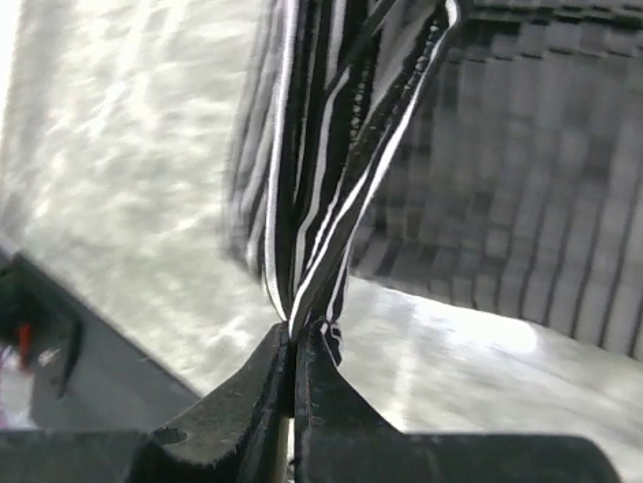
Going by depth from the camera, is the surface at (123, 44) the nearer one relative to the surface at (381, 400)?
no
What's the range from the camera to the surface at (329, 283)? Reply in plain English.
The distance from the camera to the surface at (329, 283) is 14.8 centimeters.
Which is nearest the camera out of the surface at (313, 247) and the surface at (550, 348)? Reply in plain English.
Out of the surface at (313, 247) and the surface at (550, 348), closest to the camera is the surface at (313, 247).
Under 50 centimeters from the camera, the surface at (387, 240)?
yes
